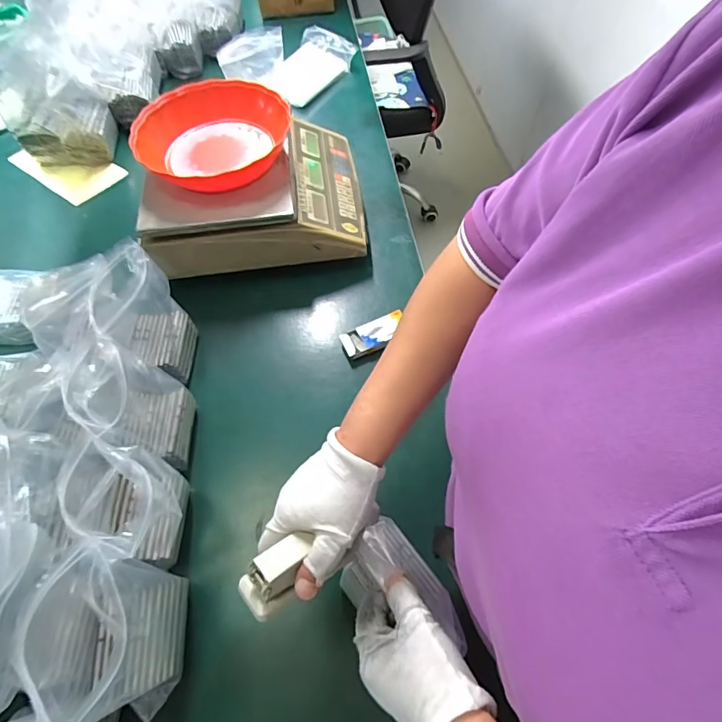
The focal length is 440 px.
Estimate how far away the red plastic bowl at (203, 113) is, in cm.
62.5
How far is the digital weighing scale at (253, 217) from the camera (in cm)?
70.3
